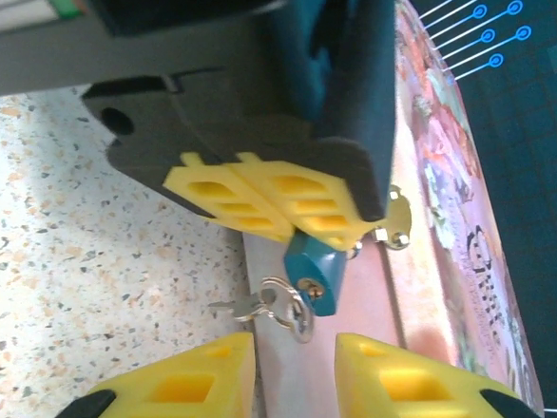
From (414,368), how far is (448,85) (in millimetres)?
211

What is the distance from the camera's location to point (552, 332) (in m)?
0.510

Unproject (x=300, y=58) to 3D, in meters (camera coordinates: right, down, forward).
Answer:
(0.003, -0.017, 0.043)

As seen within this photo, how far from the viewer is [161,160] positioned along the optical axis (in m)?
0.070

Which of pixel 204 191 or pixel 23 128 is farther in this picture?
pixel 23 128

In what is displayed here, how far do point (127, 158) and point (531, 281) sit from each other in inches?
23.86

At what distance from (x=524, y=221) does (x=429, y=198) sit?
481 mm

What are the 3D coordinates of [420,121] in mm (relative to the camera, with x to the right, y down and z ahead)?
(60, -37, 155)

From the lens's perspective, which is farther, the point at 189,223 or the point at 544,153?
the point at 544,153

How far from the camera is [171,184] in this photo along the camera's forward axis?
80 mm

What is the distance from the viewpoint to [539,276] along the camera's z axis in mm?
512

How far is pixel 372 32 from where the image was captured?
0.214 feet

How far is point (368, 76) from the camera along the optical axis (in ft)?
0.197

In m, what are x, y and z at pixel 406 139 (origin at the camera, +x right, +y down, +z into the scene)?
(0.046, -0.025, 0.133)

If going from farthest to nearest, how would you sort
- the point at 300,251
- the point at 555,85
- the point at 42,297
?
the point at 555,85 > the point at 42,297 > the point at 300,251

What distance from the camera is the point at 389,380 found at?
2.77 inches

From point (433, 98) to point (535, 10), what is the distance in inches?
17.31

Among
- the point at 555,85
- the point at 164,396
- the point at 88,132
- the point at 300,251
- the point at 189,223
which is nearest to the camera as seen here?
the point at 164,396

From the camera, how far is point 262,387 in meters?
0.177

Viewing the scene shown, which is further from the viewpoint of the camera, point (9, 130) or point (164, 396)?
point (9, 130)

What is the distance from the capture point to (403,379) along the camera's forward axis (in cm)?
7.0

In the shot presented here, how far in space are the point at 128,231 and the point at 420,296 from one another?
0.376ft

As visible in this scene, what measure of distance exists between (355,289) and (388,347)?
47 mm
